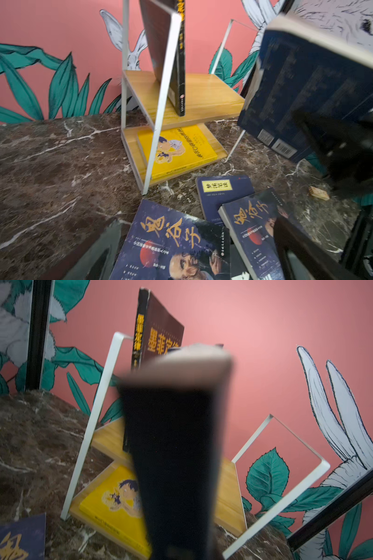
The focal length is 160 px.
Question: In terms of distance to the camera, which is greater: the yellow label at column 216, row 186 or the small wooden block at column 319, row 193? Return JSON.
Answer: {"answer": "small wooden block"}

Question: Which one is farther, camera-wise: the surface at column 331, row 79 or the surface at column 197, row 111? Return JSON.
Answer: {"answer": "surface at column 197, row 111"}

Question: Of the two, the surface at column 20, row 17 and the surface at column 259, row 182, which is closest to the camera? Return JSON.
Answer: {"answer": "surface at column 20, row 17"}

Question: How much farther off is the surface at column 294, row 200 than the surface at column 231, row 247? In cm, please. No need to be exact. Return JSON.
Answer: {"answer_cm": 16}

Question: how about the purple portrait book at column 177, row 242, is it farther than 81 cm from the camera
Return JSON.
Answer: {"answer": false}

